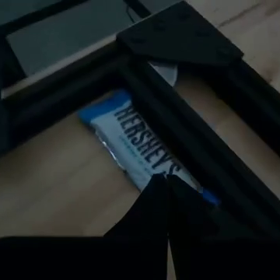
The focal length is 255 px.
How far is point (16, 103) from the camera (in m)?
0.137
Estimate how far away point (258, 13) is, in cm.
21.1
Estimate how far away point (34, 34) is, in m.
1.257
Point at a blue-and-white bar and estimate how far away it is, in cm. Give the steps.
Location: (145, 152)
Endpoints: (128, 174), (164, 144)
Size in pixels = sqrt((164 - 128)**2 + (174 - 144)**2) = 47 px
Real size ~ 2.8 cm
Distance = focal length * real size / size in pixels = 255 * 2.8 / 47 = 15.2 cm
